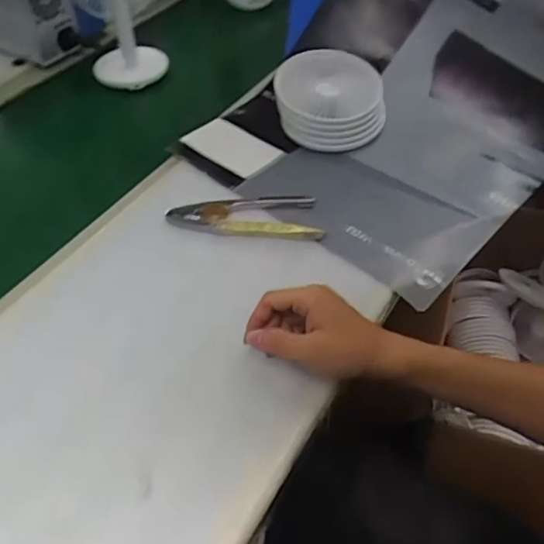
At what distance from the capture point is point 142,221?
0.62 meters

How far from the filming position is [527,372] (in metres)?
0.43

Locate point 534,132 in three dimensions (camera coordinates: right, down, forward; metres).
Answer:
(0.327, -0.174, 0.691)

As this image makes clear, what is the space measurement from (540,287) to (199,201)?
0.81 m

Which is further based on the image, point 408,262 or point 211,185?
point 211,185

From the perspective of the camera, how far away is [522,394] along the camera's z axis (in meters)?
0.43

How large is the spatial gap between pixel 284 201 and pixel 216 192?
8.2 cm

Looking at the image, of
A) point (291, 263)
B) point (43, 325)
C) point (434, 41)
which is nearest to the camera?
point (43, 325)

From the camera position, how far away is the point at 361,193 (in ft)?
2.08

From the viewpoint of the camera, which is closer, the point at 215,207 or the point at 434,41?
the point at 215,207

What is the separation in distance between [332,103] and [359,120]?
4.3cm

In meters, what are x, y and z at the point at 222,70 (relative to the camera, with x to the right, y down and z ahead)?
(-0.111, -0.447, 1.227)

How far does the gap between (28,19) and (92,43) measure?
10.4 centimetres

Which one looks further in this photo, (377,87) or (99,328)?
(377,87)

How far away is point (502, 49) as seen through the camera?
2.355 feet

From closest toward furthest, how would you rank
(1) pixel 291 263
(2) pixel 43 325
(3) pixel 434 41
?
1. (2) pixel 43 325
2. (1) pixel 291 263
3. (3) pixel 434 41

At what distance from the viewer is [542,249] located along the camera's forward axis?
110.2 cm

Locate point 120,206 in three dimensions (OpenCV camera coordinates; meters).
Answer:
(-0.177, -0.076, 0.646)

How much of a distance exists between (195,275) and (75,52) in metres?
0.50

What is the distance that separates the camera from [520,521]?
60.2 centimetres

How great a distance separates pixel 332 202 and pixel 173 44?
2.187 ft

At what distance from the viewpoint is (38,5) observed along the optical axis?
0.88 metres

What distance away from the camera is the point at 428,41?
726 mm
